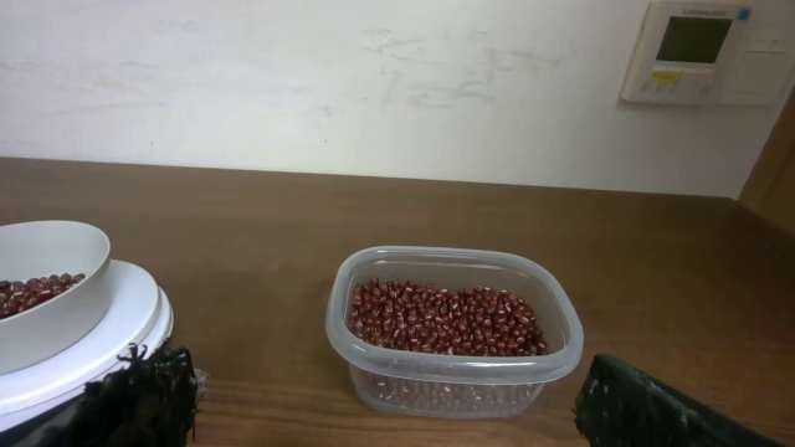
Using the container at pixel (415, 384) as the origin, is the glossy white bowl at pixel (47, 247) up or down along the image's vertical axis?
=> up
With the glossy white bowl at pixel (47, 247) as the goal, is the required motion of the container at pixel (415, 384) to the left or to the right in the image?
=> left
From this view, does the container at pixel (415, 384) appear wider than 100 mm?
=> yep
